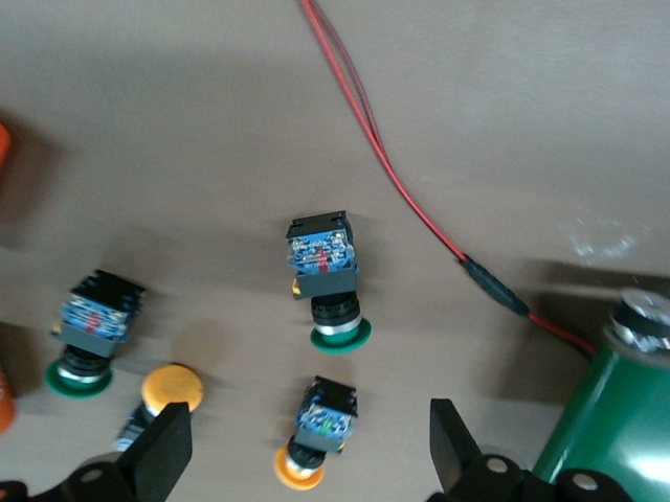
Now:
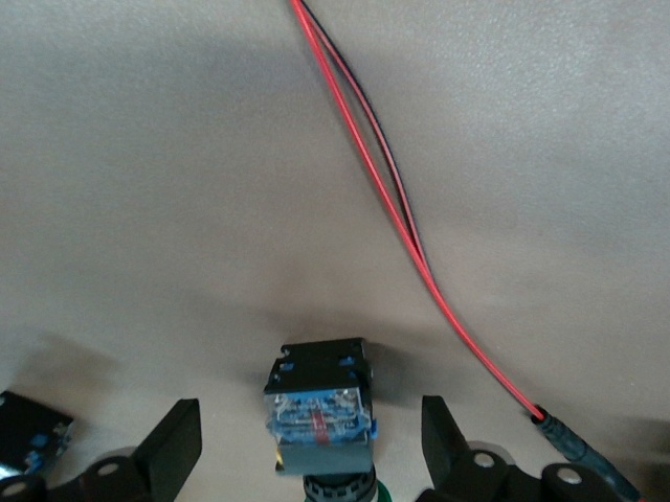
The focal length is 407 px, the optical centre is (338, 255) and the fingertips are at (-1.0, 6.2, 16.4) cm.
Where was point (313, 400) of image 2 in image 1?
[317, 240]
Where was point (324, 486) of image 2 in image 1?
[326, 305]
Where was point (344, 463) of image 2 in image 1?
[339, 284]
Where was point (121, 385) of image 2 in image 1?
[180, 259]
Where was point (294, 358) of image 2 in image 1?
[302, 222]
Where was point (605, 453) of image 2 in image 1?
[508, 284]
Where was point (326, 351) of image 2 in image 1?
[322, 218]
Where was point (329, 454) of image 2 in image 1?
[329, 278]
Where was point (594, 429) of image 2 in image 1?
[500, 267]
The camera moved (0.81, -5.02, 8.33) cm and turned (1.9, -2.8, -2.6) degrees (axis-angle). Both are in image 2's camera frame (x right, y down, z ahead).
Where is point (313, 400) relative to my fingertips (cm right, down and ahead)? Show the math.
Same point in image 1: (317, 240)
Lens distortion: small
With the camera's turn undone = (317, 240) rotated by (-1.9, 2.8, 2.6) degrees = (337, 253)
Parallax in y = 253 - 400 = -147 px
Pixels from centre = 253 - 255 = -2 px
Depth = (focal length · move down - pixels from centre · move ahead) / parallax = (407 · (-5.02) - (-2) · 8.33) / (-147) = (-2043.14 - (-16.66)) / (-147) = -2026.48 / (-147) = 13.8 cm
Right of the camera = (x - centre x) · depth / focal length = (313 - 338) · 13.8 / 407 = -0.8 cm
Down from the camera = (y - centre y) · depth / focal length = (400 - 255) · 13.8 / 407 = 4.9 cm
Offset = (right, down, depth) - fingertips = (-0.8, 4.9, 13.8) - (-1.0, 6.2, 16.4) = (0.2, -1.3, -2.6) cm
If I closed now, would that point be between the fingertips? maybe
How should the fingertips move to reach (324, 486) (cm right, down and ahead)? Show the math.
Same point in image 1: (326, 305)
Lens distortion: small
With the camera's turn undone = (326, 305) rotated by (-1.9, 2.8, 2.6) degrees = (343, 319)
Parallax in y = 319 - 486 = -167 px
Pixels from centre = 319 - 255 = 64 px
Depth = (focal length · move down - pixels from centre · move ahead) / parallax = (407 · (-5.02) - 64 · 8.33) / (-167) = (-2043.14 - 533.12) / (-167) = -2576.26 / (-167) = 15.4 cm
Right of the camera = (x - centre x) · depth / focal length = (324 - 338) · 15.4 / 407 = -0.5 cm
Down from the camera = (y - centre y) · depth / focal length = (486 - 255) · 15.4 / 407 = 8.7 cm
Offset = (right, down, depth) - fingertips = (-0.5, 8.7, 15.4) - (-1.0, 6.2, 16.4) = (0.5, 2.5, -1.0) cm
If I closed now, would that point be between the fingertips? no
